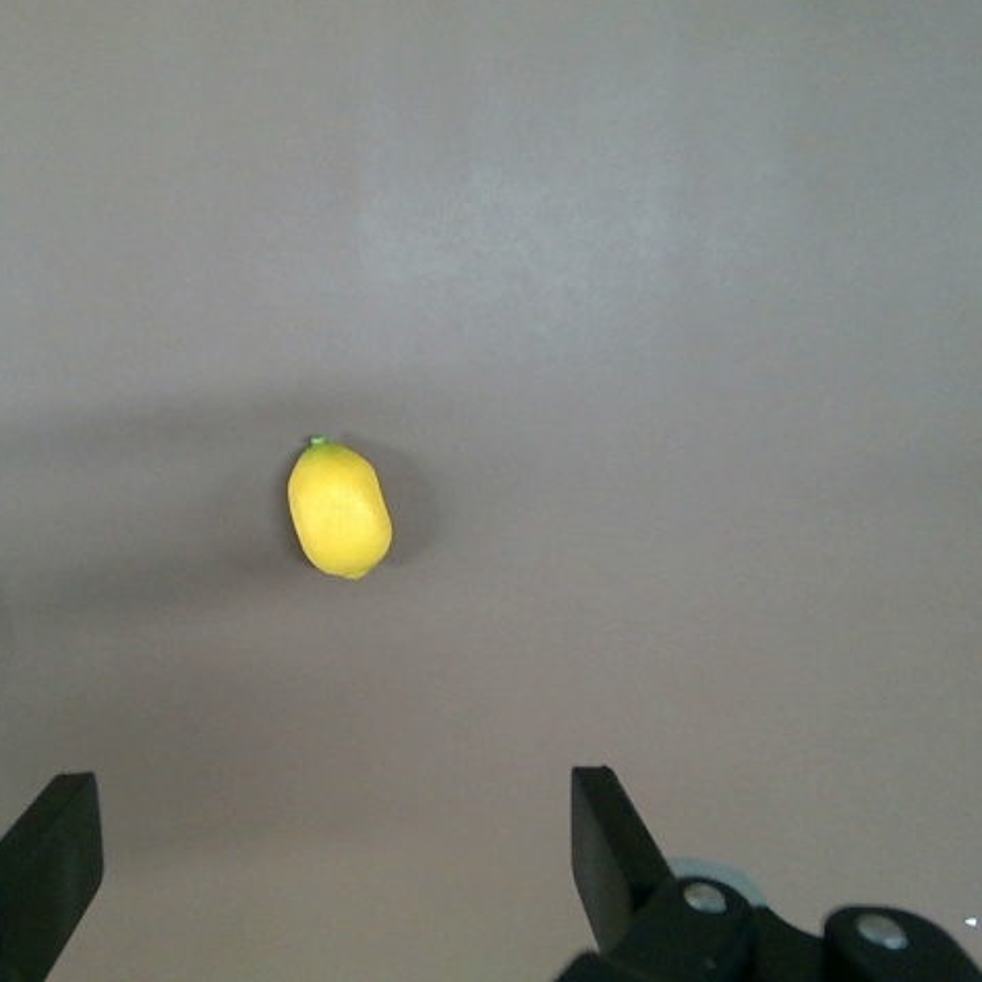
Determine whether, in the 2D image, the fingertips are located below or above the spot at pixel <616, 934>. Above.
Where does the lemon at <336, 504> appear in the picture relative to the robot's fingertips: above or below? Above.
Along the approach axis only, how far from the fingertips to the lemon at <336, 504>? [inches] 12.9 inches.
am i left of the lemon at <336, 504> No.
